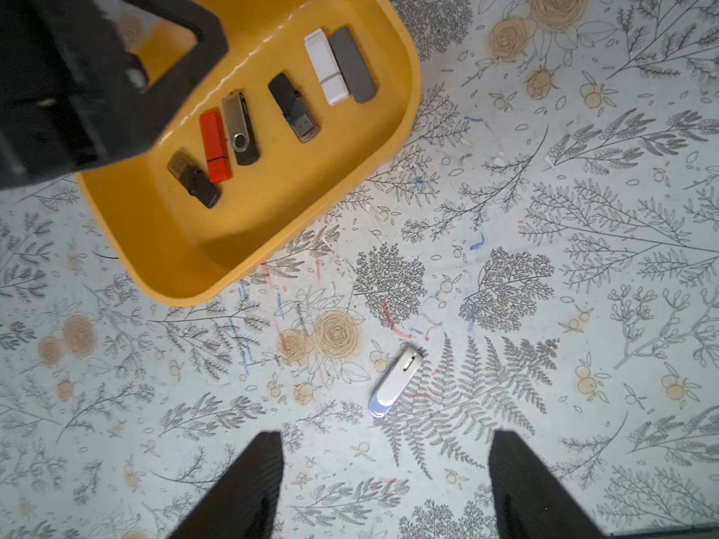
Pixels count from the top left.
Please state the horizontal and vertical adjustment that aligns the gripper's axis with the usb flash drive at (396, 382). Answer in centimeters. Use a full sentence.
The sideways and vertical offset from the gripper's axis to the usb flash drive at (396, 382) is 0.7 centimeters to the right and 12.4 centimeters down.
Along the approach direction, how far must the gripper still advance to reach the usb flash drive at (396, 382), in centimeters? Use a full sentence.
The forward distance from the fingertips along the gripper's pointing direction to the usb flash drive at (396, 382) is 14.3 centimeters.
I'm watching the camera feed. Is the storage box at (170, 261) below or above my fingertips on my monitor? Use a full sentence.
In the image, the storage box at (170, 261) is above the fingertips.
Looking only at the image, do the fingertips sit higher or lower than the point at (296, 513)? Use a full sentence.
In the image, the fingertips appear higher than the point at (296, 513).
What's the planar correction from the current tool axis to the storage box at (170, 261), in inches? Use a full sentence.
The in-plane displacement from the gripper axis to the storage box at (170, 261) amounts to 6.9 inches to the left and 1.9 inches down.
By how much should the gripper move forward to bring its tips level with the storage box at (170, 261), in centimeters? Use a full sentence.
Depth-wise, along the approach, the storage box at (170, 261) lies in front of the fingers by 18.5 centimeters.
